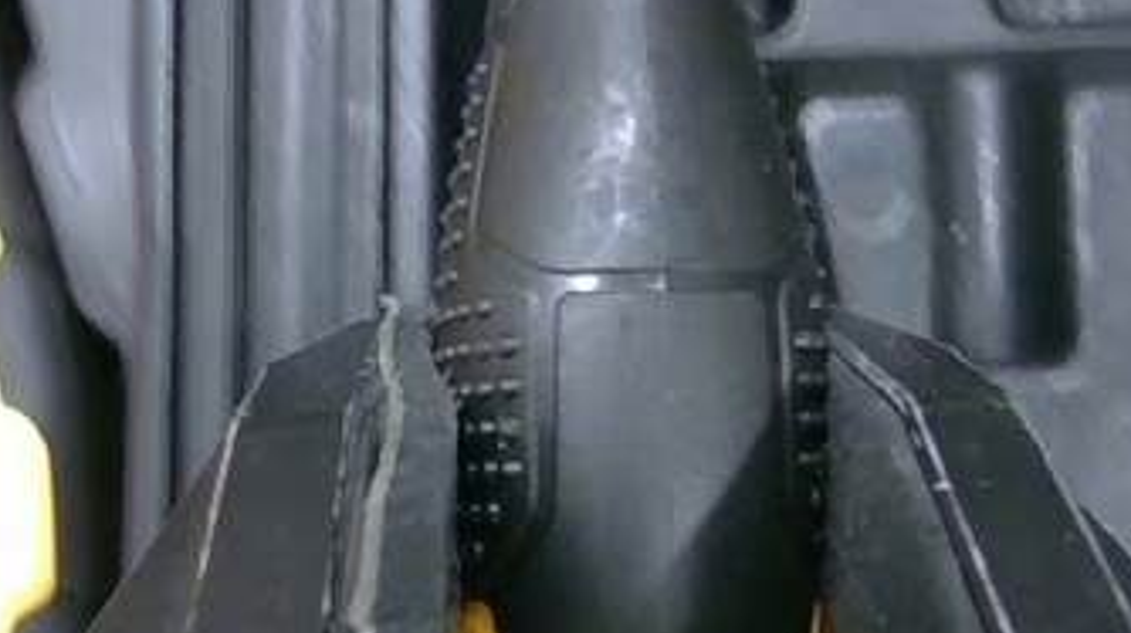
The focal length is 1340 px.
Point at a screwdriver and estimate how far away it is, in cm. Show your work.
Position in the image: (628, 272)
Endpoints: (458, 160), (790, 160)
Span in pixels = 790 - 458 = 332 px
True span ≈ 2.3 cm
Depth = focal length * true span / span in pixels = 1340 * 2.3 / 332 = 9.3 cm
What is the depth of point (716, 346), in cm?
8.4
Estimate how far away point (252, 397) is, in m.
0.08
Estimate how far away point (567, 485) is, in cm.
8.3
